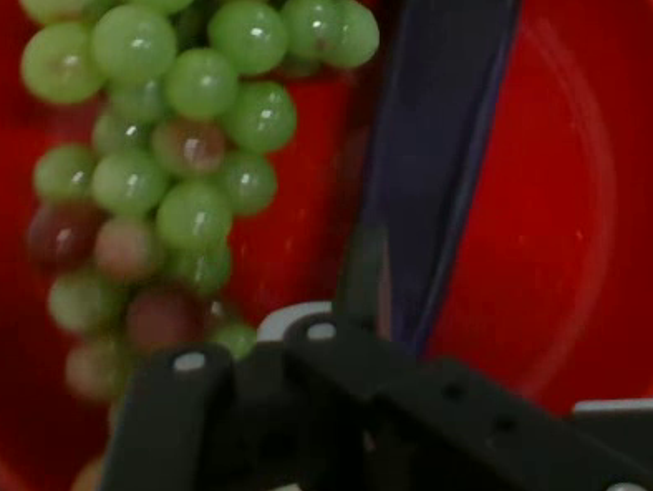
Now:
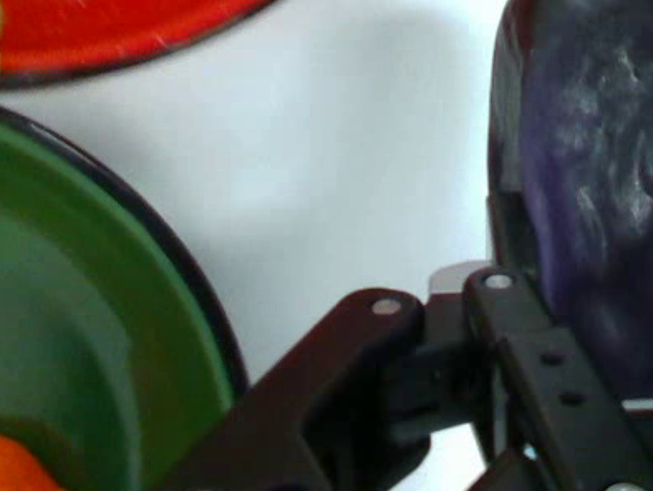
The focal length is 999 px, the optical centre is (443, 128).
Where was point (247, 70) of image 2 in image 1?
out of view
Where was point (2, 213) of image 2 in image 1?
out of view
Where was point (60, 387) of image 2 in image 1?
out of view
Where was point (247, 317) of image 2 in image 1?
out of view
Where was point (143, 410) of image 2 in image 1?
out of view
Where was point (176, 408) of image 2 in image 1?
out of view
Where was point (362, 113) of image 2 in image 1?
out of view
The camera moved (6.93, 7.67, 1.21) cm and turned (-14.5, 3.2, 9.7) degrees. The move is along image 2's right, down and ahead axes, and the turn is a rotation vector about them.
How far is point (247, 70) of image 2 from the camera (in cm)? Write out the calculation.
Match in image 1: out of view, so can't triangulate
Depth by eye ~ 30.1 cm
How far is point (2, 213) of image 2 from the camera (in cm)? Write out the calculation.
Match in image 1: out of view, so can't triangulate
Depth by eye ~ 26.9 cm
